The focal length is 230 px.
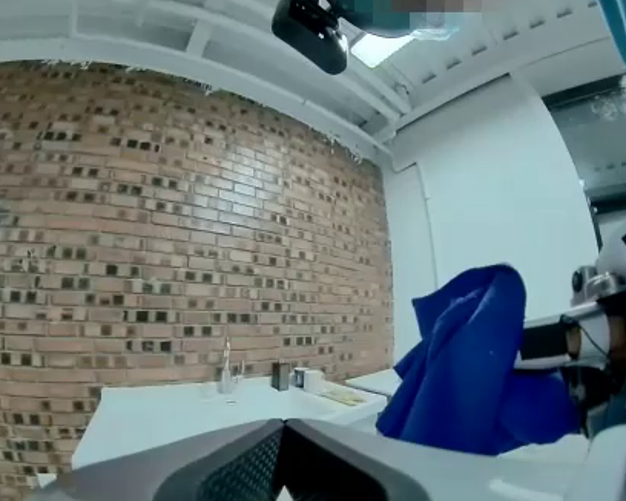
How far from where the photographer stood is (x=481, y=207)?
4.849ft

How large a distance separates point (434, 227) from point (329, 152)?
942mm

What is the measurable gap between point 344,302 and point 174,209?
3.658ft

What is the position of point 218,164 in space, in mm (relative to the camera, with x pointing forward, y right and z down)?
(1117, -462, -453)

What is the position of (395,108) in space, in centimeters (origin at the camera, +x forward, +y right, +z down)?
(180.5, 67.7, -117.3)

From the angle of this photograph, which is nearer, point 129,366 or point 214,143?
point 129,366

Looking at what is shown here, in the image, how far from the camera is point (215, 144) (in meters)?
1.14

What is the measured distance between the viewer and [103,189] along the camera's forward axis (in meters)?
0.75

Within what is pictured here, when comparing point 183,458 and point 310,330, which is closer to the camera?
point 183,458

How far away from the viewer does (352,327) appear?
147.3 centimetres

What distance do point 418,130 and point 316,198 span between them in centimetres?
117.3

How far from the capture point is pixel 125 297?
2.334ft

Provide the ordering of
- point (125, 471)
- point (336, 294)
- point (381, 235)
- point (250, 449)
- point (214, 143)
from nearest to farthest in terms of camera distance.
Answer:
point (125, 471)
point (250, 449)
point (214, 143)
point (336, 294)
point (381, 235)

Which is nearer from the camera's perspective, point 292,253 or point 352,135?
point 292,253

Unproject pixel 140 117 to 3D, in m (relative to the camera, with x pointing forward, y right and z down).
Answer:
(0.911, -0.797, -0.701)

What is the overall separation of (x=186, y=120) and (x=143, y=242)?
70.0 cm

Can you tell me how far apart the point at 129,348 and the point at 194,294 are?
350mm

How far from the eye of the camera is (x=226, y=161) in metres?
1.15

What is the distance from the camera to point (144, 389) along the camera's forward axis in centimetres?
63.1

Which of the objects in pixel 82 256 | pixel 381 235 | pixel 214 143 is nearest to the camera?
pixel 82 256

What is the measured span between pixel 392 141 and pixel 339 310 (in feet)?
5.30

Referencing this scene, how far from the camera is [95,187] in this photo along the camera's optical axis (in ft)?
2.40

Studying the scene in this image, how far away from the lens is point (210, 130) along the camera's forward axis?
3.728 ft
